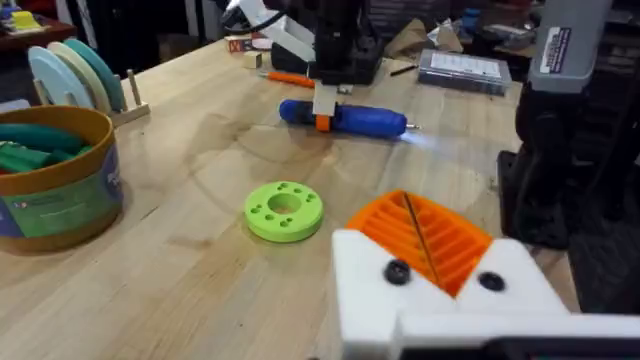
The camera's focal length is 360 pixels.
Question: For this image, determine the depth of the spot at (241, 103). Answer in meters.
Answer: It's roughly 0.667m from the lens.

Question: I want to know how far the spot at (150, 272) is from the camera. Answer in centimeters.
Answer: Looks like 34.7cm.

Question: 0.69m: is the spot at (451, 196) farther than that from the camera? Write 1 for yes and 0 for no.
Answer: 0

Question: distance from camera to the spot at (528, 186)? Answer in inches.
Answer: Approximately 16.5in.

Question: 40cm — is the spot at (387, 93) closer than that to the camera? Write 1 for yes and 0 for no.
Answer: 0

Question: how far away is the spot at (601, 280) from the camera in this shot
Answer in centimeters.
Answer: Estimated at 134.4cm.

